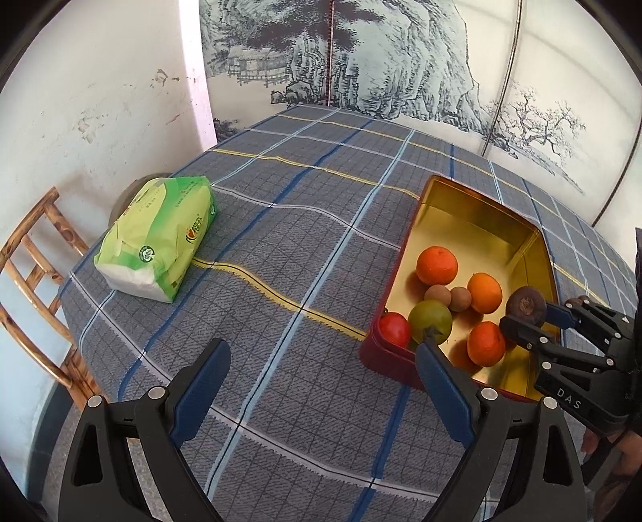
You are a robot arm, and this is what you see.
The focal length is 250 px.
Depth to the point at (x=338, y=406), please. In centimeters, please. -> 15.6 cm
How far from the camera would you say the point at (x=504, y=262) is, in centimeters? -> 25.0 cm
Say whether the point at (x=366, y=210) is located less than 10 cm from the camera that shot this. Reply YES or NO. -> NO
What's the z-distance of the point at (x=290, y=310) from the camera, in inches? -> 8.0 in
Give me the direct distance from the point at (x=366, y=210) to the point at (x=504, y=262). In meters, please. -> 0.192 m
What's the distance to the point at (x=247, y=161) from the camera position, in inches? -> 14.0 in
